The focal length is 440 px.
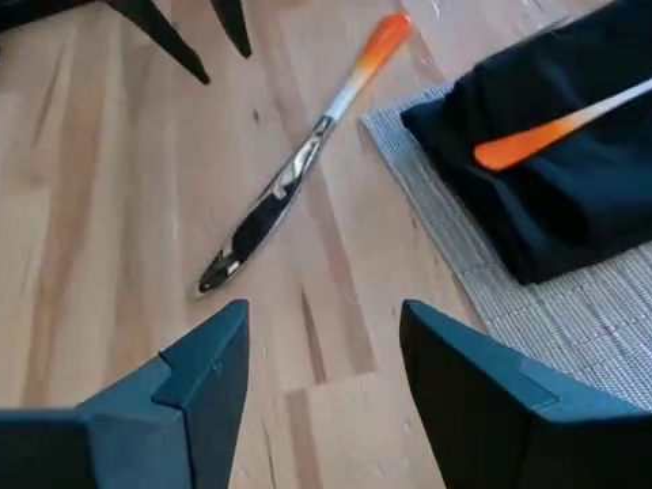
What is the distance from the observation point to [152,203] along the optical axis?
25.9 cm

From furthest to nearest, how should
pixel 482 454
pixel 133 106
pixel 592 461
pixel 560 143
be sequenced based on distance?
1. pixel 133 106
2. pixel 560 143
3. pixel 482 454
4. pixel 592 461

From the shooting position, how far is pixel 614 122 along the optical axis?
0.732 feet

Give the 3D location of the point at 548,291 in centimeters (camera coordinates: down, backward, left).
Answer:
(2.0, -19.9, -9.6)

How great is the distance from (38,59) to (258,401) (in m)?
0.363

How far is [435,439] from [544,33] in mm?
237

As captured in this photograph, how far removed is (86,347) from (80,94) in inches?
8.40

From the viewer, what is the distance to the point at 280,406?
0.189 m

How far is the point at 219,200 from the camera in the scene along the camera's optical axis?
25.1cm

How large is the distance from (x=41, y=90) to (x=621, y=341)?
41.6 centimetres

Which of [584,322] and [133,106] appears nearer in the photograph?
[584,322]

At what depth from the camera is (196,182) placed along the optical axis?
262 mm

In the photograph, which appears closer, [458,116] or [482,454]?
[482,454]

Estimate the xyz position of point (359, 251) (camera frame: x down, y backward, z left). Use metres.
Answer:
(0.004, -0.221, -0.016)

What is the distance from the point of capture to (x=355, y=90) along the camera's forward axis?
27.9 centimetres

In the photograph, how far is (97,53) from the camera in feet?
1.150

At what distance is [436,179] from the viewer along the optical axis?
0.236m
